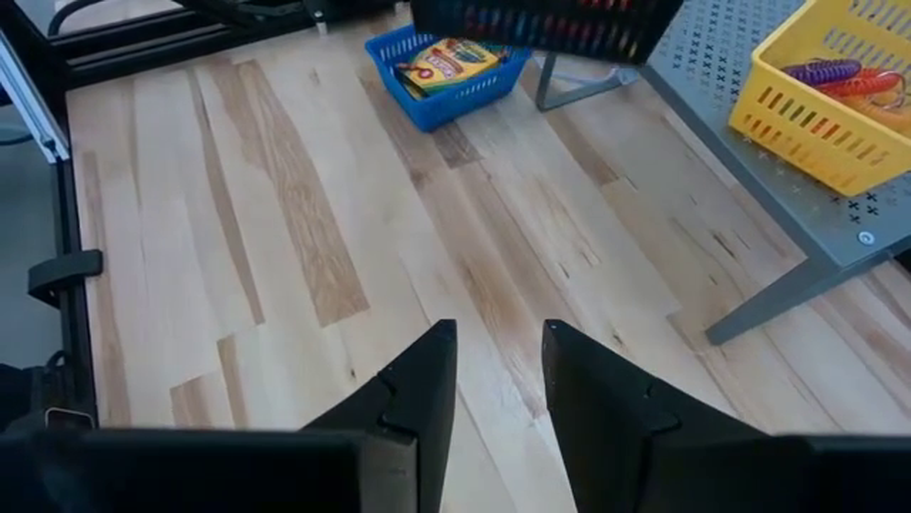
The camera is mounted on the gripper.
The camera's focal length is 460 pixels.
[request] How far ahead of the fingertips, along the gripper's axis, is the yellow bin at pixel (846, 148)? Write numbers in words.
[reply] Eighteen centimetres
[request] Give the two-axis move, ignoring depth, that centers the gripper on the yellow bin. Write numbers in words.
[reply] Right: twenty-two centimetres; up: two centimetres
